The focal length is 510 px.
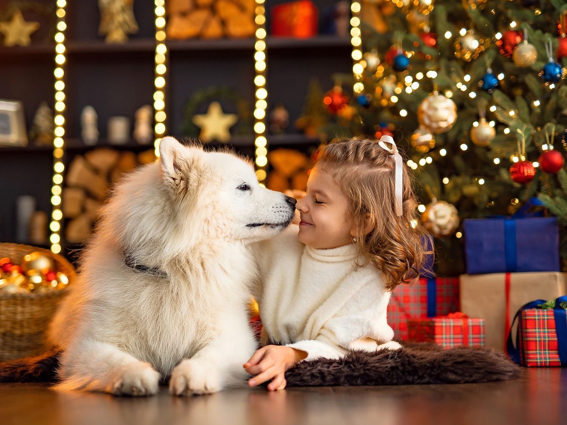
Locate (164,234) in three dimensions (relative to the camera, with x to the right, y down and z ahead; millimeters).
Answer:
(-344, 64, 1492)

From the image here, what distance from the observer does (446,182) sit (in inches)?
107

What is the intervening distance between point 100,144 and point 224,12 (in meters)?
1.56

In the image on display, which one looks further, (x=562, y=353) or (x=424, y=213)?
(x=424, y=213)

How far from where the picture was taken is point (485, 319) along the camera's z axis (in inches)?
91.8

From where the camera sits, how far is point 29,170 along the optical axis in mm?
4567

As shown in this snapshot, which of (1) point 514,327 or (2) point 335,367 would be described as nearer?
(2) point 335,367

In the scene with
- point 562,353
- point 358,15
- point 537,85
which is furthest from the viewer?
point 358,15

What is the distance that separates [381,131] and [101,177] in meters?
2.56

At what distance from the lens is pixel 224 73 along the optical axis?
4.68 m

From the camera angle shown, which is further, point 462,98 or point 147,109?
point 147,109

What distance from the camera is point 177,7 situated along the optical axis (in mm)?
4433

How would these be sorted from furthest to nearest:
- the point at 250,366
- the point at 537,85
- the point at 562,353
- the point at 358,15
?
the point at 358,15, the point at 537,85, the point at 562,353, the point at 250,366

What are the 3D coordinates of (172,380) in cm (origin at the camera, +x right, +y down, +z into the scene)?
(-27, 41, 125)

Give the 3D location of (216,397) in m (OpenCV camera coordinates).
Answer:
(-0.17, 0.46, 1.27)

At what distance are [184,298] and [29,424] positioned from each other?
515 millimetres

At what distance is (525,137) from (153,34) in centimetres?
345

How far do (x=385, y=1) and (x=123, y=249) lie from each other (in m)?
3.46

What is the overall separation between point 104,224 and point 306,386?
31.6 inches

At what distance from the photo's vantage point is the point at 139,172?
1709mm

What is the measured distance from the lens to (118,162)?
442 centimetres

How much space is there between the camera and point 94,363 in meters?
1.35

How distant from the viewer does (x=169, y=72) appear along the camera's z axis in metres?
4.63
